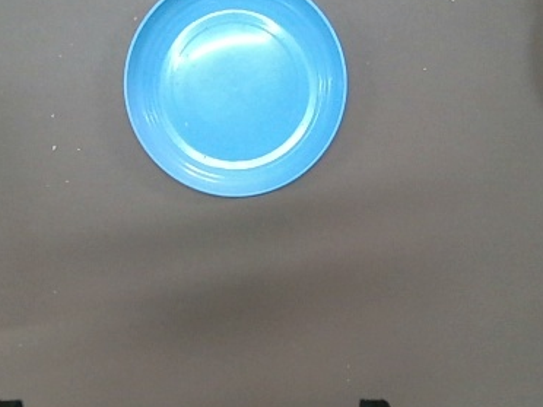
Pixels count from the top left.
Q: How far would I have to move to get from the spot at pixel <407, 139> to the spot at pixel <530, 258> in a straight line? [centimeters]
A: 17.7
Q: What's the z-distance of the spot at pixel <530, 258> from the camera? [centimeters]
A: 58.4
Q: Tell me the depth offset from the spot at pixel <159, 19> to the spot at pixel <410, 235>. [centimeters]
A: 7.8
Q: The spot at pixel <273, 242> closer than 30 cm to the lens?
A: nope
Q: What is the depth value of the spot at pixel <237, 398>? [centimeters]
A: 58.6
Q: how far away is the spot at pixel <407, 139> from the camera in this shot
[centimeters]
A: 54.8
